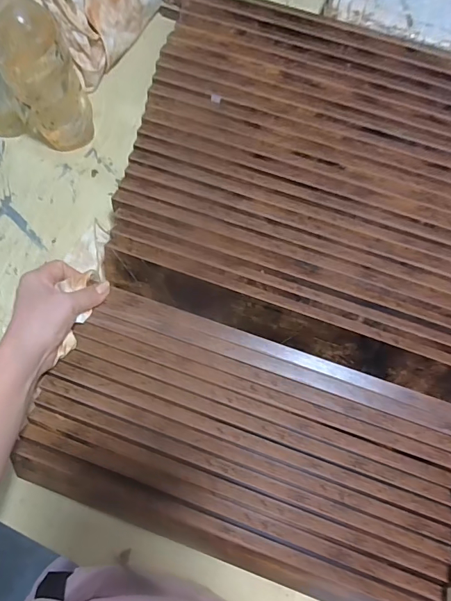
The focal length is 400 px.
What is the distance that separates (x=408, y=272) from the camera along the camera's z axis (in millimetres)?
453

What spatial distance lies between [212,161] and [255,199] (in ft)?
0.221

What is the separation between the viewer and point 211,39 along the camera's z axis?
55.3 cm

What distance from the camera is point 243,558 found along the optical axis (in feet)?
1.189

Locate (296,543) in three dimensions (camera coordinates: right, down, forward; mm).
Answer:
(71, 246, 355)

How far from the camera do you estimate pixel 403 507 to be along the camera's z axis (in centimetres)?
37.2

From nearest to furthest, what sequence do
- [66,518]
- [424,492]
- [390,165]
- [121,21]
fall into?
[424,492], [66,518], [390,165], [121,21]

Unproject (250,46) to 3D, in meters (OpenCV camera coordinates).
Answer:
(0.027, -0.276, 0.548)

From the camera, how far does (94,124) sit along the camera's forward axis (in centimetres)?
59.0

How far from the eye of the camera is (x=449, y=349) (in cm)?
43.0

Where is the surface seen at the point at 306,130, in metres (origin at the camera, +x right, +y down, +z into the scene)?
(0.089, -0.175, 0.510)

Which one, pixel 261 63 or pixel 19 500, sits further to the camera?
pixel 261 63

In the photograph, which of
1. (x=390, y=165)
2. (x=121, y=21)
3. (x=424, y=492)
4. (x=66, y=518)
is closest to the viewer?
(x=424, y=492)

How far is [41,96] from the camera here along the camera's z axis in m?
0.488

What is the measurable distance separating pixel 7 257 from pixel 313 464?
1.485 ft

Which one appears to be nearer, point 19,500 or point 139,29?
point 19,500

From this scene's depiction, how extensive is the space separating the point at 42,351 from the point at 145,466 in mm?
154

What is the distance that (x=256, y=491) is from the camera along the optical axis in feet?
1.220

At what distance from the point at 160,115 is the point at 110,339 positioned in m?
0.266

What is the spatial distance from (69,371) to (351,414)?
11.91 inches

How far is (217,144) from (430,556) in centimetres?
49.5

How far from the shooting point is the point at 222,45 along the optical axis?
0.550 meters

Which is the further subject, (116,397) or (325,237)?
(325,237)
